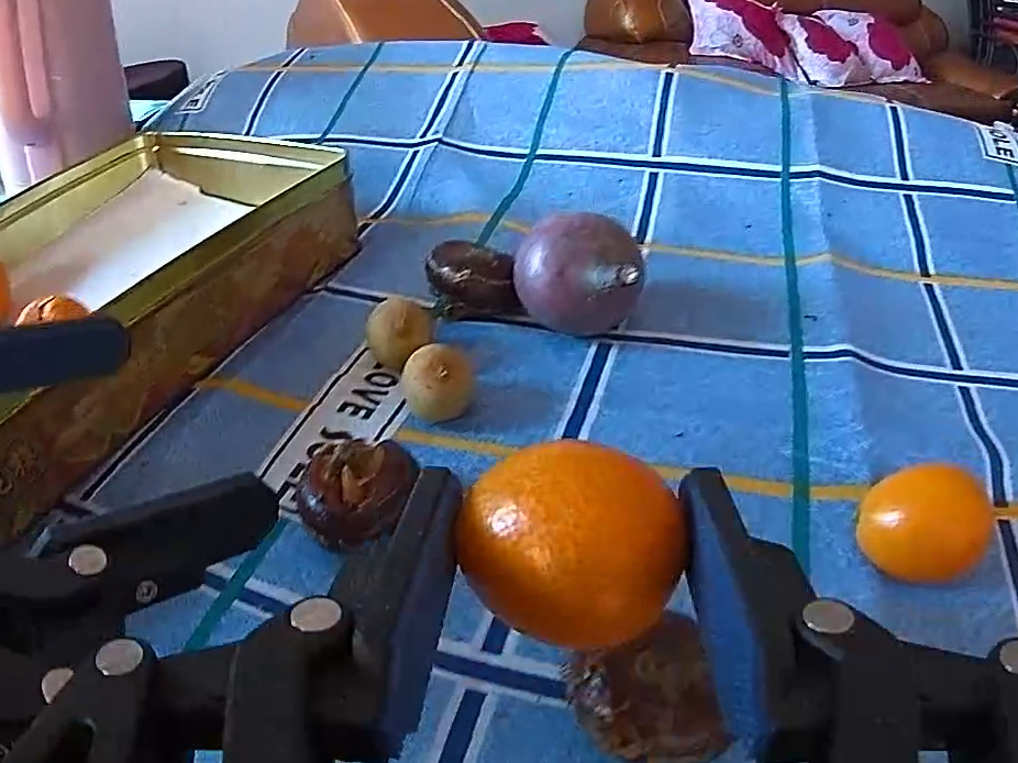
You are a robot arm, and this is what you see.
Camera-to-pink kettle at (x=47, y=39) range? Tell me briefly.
Looks like 372 millimetres.
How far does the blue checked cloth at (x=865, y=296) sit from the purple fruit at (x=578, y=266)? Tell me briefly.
About 144 millimetres, straight-line.
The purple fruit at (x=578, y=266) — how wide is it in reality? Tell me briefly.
Maybe 51 millimetres.
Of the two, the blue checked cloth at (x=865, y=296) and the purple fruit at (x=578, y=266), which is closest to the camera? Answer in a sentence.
That's the purple fruit.
